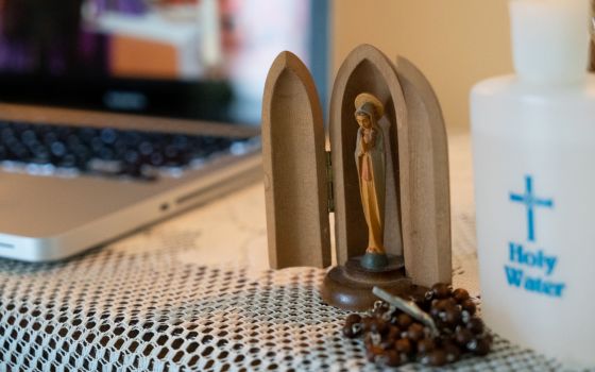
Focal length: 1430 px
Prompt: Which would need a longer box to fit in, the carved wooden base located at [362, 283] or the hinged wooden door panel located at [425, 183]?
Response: the hinged wooden door panel

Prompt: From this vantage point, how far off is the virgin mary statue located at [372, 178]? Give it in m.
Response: 0.568 metres

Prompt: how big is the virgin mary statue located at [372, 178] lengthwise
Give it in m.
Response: 0.070 metres

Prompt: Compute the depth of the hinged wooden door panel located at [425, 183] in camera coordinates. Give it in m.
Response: 0.558 metres

